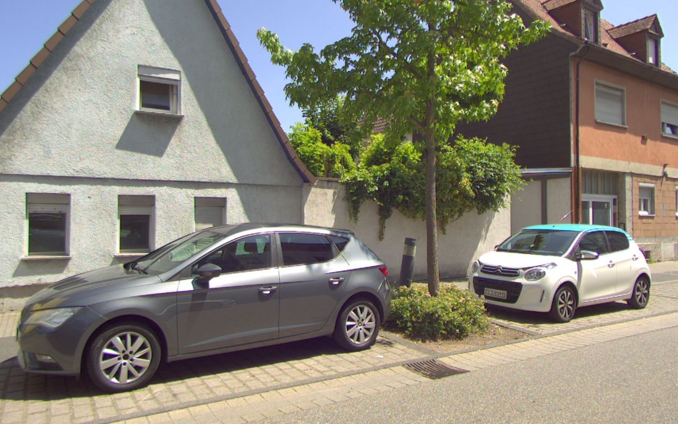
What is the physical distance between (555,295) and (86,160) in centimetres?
790

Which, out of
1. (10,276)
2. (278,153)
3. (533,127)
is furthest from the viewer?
(533,127)

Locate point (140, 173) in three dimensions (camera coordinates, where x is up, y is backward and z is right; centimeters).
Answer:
(67, -798, -358)

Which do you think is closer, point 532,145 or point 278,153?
point 278,153

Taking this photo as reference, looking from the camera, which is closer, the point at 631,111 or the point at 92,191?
the point at 92,191

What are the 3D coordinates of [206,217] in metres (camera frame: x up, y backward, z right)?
(-0.10, -8.84, -2.60)

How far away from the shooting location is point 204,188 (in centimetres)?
873

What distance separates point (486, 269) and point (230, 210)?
4.83 metres

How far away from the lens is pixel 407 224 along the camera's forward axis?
1159 cm

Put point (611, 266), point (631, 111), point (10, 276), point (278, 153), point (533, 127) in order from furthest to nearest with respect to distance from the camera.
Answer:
point (631, 111), point (533, 127), point (278, 153), point (611, 266), point (10, 276)

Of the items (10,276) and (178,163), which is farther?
(178,163)

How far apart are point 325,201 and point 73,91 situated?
5294 millimetres

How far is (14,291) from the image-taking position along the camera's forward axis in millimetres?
6945

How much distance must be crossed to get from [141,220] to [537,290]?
6832 millimetres

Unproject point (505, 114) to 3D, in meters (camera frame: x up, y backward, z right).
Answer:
(3.42, -17.24, 6.03)

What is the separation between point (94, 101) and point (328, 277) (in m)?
5.37

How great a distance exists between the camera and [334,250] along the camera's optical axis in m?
5.52

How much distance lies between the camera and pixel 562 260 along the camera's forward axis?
7.59m

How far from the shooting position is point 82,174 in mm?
7466

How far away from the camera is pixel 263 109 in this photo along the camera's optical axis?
9.12m

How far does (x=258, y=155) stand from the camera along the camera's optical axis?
30.7ft

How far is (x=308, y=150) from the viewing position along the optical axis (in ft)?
38.7

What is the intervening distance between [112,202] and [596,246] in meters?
8.43
